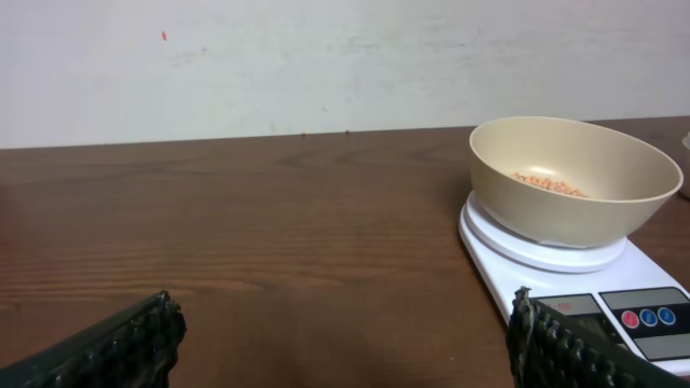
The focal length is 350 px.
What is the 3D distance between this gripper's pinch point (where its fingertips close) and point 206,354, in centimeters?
21.4

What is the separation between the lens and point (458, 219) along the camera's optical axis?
367mm

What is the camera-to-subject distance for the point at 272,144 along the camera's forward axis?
0.574 m

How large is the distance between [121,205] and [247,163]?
0.561 ft

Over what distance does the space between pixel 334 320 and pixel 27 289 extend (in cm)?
28.5

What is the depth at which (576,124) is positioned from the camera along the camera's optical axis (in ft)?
1.194

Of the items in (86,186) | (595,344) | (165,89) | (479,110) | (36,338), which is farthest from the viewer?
(479,110)

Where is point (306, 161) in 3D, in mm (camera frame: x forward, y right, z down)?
(523, -61, -50)

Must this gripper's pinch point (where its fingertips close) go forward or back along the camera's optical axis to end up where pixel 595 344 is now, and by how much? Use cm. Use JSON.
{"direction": "back", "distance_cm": 2.6}

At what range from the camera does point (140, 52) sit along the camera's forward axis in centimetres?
51.6

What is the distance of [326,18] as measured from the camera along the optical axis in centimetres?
51.4

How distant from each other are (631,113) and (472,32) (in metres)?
0.360

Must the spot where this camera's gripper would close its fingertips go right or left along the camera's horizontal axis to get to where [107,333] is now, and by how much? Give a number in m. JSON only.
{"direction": "left", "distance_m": 0.048}

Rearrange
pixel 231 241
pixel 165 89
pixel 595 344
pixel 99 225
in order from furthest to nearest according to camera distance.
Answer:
1. pixel 165 89
2. pixel 99 225
3. pixel 231 241
4. pixel 595 344

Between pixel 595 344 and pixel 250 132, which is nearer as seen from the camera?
pixel 595 344

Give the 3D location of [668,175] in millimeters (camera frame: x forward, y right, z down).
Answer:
(277, 257, -16)

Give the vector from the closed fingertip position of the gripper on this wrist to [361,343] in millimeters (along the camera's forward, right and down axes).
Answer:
(172, 12, 80)

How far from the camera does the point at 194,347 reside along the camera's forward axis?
0.870ft

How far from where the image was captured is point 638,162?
1.042 feet

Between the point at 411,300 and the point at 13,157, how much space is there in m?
0.652

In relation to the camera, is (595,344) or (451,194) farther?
(451,194)

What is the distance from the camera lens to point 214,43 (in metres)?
0.519

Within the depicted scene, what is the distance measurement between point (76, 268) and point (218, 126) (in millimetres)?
313

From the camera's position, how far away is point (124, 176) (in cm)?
49.6

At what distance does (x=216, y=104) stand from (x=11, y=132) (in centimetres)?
33.4

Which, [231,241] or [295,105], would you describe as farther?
[295,105]

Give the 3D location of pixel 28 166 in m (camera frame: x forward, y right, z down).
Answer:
(0.524, -0.482, -0.043)
